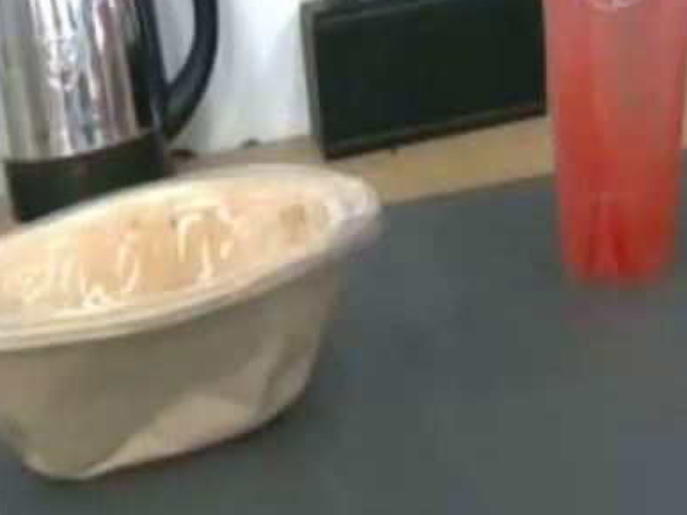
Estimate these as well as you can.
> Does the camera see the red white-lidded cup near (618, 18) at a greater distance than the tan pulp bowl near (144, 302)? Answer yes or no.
yes
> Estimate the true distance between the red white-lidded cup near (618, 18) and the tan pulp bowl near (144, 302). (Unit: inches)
9.7
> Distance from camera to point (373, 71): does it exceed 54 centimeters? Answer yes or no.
yes
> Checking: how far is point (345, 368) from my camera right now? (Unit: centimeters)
41.8
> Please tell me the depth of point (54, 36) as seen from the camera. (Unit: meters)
0.712
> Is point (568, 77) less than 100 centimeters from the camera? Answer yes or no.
yes
